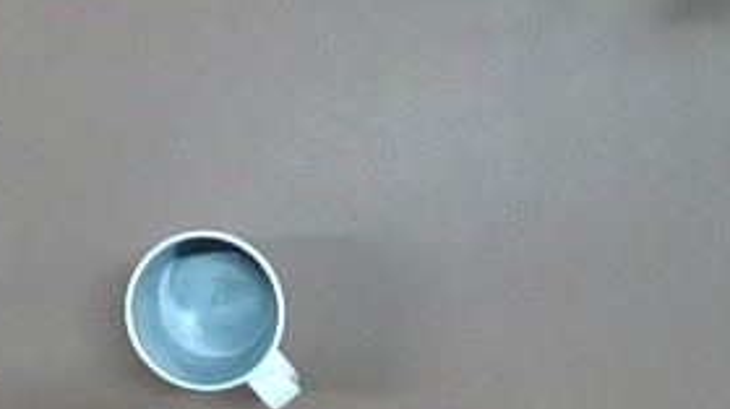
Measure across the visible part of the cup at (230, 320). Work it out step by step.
Physical size ≈ 9.2 cm
Opposite edges: (132, 339), (284, 310)
Size in pixels = √((284 − 132)² + (339 − 310)²) = 155 px
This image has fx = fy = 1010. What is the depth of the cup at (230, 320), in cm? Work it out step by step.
Distance from the camera = focal length × physical size ÷ size in pixels = 1010 × 9.2 ÷ 155 = 59.9 cm
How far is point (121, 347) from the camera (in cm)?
61.8
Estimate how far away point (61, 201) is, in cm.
61.4
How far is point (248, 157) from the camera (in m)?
0.61
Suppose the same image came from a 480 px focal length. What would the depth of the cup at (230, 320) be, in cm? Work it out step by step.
Distance from the camera = focal length × physical size ÷ size in pixels = 480 × 9.2 ÷ 155 = 28.5 cm
